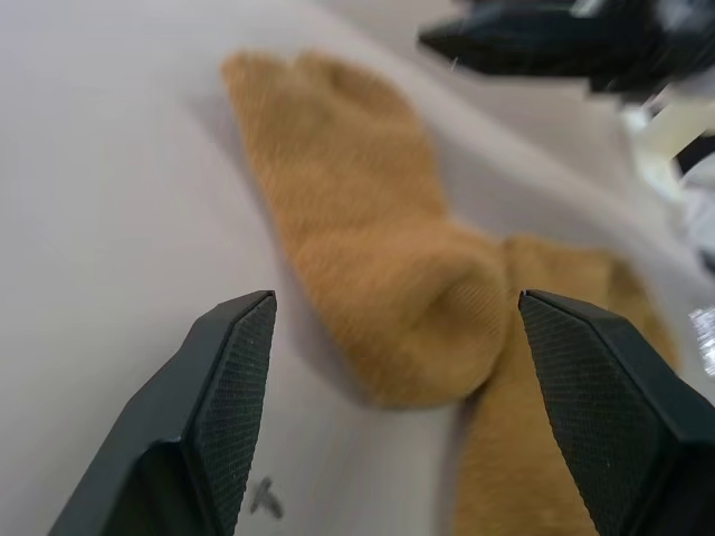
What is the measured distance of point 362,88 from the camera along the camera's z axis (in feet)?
0.67

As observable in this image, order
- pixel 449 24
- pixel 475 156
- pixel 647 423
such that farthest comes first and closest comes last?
pixel 475 156, pixel 449 24, pixel 647 423

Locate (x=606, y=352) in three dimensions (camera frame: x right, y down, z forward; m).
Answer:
(0.040, 0.013, 0.071)

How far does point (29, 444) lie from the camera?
0.08 metres

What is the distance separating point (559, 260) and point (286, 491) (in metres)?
0.15

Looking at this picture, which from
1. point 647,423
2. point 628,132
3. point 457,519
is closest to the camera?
point 647,423

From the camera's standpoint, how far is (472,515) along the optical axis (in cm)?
11.2

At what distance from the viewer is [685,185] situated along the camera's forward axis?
0.35 metres

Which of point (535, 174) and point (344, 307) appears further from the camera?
point (535, 174)

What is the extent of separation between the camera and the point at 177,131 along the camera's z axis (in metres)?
0.15

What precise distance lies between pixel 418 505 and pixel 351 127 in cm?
13.6

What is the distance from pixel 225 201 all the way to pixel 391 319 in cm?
6.8

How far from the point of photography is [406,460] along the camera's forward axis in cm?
11.4

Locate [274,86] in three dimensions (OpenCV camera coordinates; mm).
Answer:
(-30, -66, 156)

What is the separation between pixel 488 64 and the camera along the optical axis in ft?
0.52

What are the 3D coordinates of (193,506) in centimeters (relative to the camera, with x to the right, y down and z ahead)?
(-2.3, 3.3, 6.1)

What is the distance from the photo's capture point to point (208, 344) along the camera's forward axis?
0.07m

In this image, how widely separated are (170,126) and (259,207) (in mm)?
45

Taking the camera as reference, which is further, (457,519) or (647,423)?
(457,519)

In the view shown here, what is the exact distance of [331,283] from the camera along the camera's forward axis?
12.5 cm

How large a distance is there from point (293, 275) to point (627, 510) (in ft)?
0.32

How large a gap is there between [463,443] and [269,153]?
0.11 m

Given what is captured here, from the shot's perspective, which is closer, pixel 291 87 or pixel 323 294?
pixel 323 294
